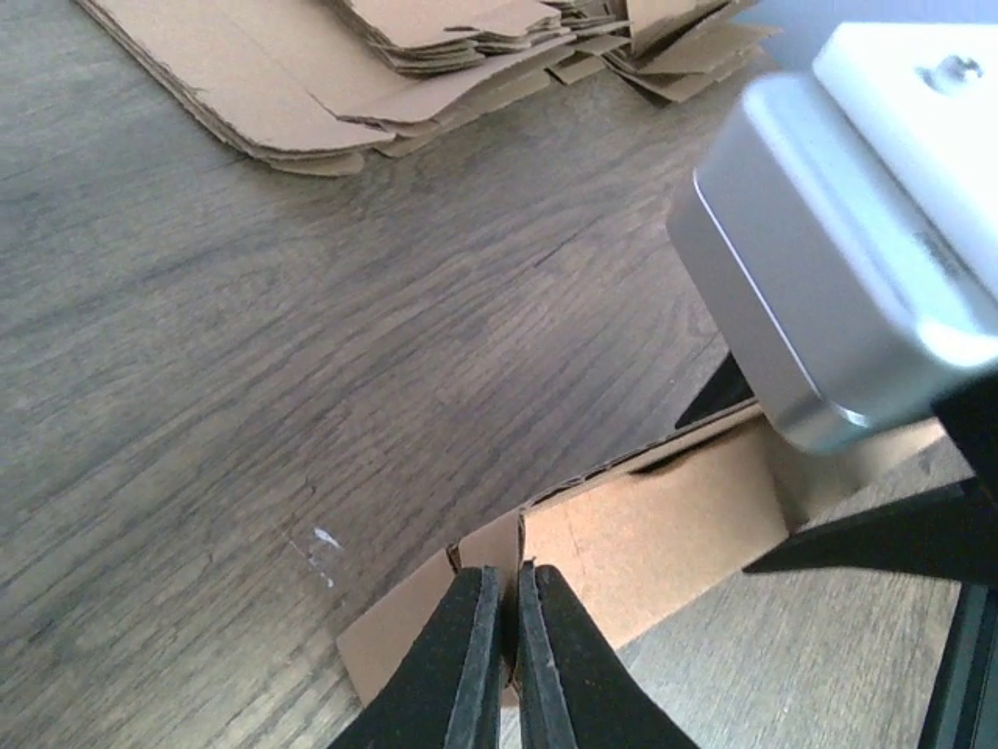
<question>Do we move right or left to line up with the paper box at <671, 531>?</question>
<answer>Right</answer>
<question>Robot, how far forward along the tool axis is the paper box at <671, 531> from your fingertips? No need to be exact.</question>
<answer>Approx. 36 millimetres</answer>
